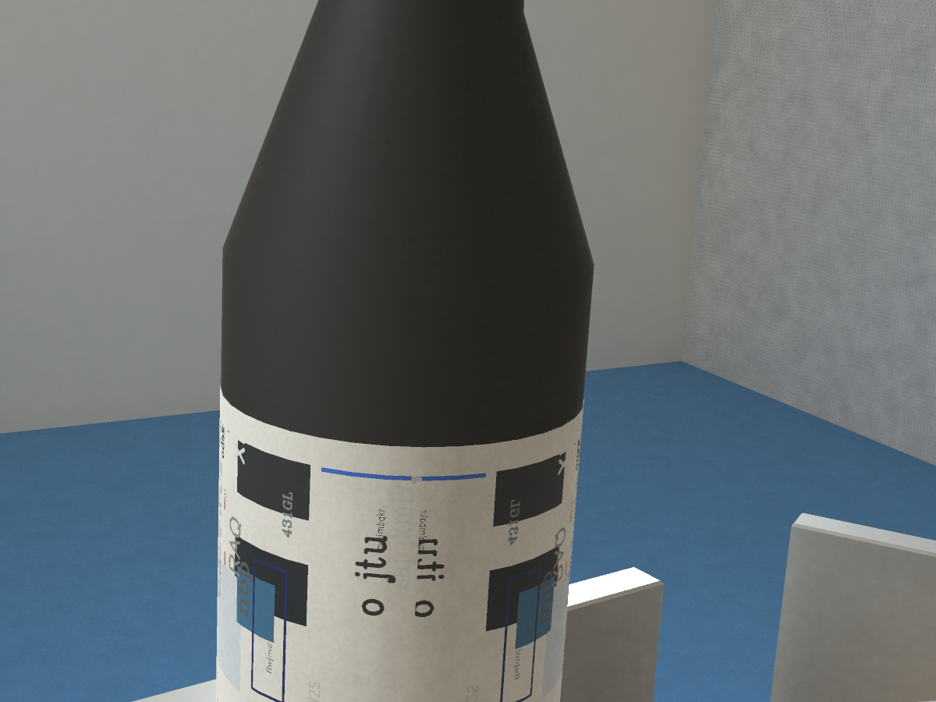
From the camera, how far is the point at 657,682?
8.455ft

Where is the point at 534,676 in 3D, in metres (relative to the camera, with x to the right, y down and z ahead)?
(0.011, 0.053, 0.237)

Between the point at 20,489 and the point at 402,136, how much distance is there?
3269 millimetres

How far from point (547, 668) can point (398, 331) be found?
6.7cm

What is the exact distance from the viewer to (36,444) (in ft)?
11.806

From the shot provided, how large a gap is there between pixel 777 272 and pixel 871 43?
73.1cm

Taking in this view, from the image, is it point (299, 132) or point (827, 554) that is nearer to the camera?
point (299, 132)

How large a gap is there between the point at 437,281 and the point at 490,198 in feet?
0.049

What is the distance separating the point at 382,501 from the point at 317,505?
0.010 m

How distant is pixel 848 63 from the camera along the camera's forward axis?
399.1 cm

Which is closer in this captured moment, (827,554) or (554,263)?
(554,263)

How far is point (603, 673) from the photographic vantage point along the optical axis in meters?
0.453

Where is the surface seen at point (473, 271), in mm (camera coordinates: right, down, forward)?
(1, -11, 211)

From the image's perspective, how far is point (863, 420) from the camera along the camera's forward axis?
4.052 metres

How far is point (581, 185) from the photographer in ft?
14.309

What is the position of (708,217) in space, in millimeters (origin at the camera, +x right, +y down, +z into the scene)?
(750, -417, 4556)

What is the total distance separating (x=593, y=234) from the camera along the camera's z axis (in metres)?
4.430

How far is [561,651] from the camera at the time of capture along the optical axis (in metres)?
0.248

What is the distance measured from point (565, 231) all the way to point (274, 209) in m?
0.044

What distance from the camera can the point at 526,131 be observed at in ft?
0.718
